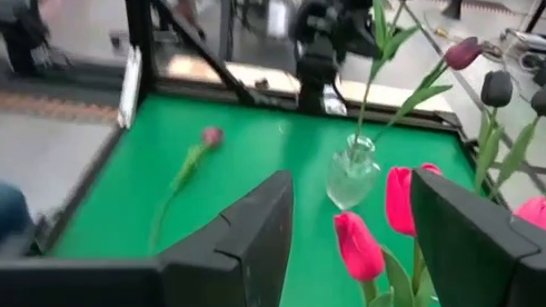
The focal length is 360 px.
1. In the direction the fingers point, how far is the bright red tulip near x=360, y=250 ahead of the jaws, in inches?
about 3.3 in
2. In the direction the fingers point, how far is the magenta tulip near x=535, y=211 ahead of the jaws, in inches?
about 4.6 in
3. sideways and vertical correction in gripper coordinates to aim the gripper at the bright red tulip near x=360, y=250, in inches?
0.7 in to the right and 3.7 in down
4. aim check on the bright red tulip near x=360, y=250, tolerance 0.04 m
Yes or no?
no
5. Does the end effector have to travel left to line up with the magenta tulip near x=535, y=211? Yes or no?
no
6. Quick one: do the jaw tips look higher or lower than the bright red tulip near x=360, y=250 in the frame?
higher
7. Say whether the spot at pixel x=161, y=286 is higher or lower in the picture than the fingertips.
lower
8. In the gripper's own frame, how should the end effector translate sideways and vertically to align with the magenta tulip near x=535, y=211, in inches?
5.7 in to the right and 3.5 in down
